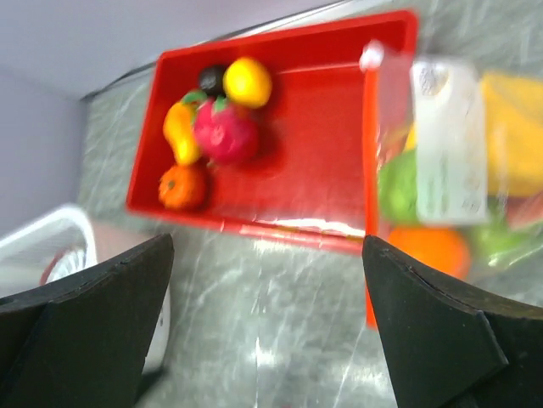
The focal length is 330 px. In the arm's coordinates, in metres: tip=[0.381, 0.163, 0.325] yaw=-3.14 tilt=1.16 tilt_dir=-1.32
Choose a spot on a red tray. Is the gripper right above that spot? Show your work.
Red tray: pixel (299, 193)
Where the gripper would land: (398, 264)
Offset right in the picture ≈ -0.132 m
Offset up in the picture ≈ 0.104 m
Picture right, in the arm's axes = (cos(yaw), sin(yaw)) = (cos(-3.14), sin(-3.14)) = (-1.000, -0.002)
Picture up, in the arm's axes = (-sin(yaw), cos(yaw)) = (0.002, -1.000)
Move = offset right · picture right + offset up · picture up = -0.132 · (-1.000, -0.002) + 0.104 · (0.002, -1.000) = (0.132, -0.104) m
Goal = tip + move = (0.381, 0.163) + (0.132, -0.104) = (0.513, 0.059) m
Length of the move = √(0.132² + (-0.104)²) = 0.168 m
Lined up (within 0.02 m)? 0.168 ≥ 0.02, so no
